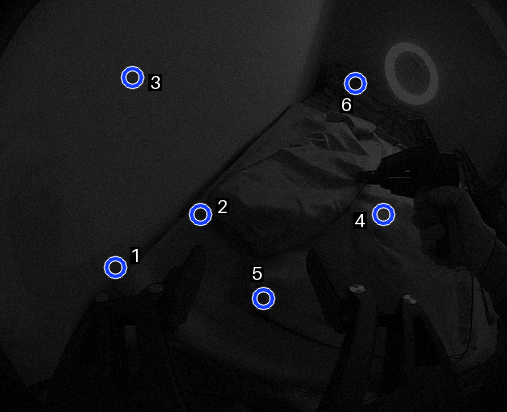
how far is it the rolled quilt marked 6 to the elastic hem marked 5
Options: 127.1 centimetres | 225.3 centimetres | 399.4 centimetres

127.1 centimetres

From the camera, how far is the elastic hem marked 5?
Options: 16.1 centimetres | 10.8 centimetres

16.1 centimetres

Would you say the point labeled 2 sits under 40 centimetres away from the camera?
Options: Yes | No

Yes

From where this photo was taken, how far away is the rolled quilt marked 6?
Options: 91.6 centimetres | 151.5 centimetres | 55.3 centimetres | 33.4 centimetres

91.6 centimetres

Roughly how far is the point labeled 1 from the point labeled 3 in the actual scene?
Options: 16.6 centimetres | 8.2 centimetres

16.6 centimetres

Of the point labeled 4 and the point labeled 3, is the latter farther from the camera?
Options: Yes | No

No

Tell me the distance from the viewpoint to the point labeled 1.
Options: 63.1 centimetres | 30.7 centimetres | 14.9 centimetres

14.9 centimetres

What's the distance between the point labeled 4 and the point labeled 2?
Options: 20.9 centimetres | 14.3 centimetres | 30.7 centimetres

30.7 centimetres

